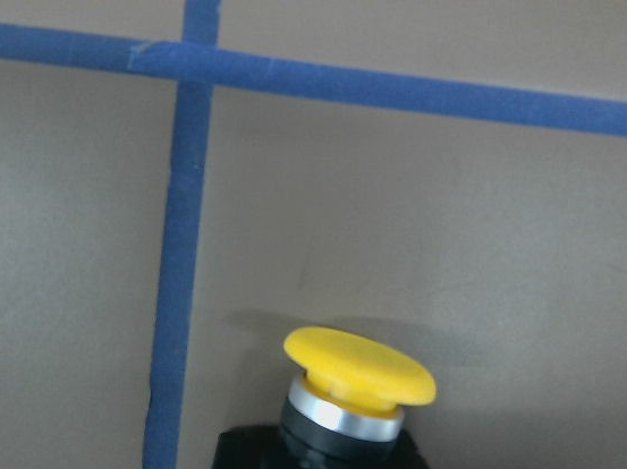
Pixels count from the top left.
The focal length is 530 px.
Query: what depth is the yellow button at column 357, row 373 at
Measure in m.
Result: Approximately 0.129 meters
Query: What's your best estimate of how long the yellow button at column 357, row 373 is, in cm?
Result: Approximately 3.9 centimeters
